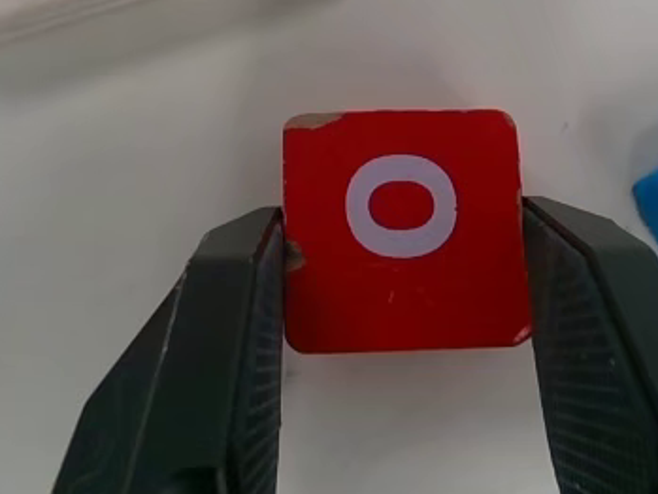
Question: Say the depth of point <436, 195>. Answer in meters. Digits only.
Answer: 0.097

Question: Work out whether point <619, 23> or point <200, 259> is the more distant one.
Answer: point <619, 23>

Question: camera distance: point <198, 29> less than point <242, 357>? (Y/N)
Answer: N

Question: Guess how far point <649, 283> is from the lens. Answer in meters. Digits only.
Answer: 0.071

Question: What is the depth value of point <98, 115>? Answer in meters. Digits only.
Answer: 0.116

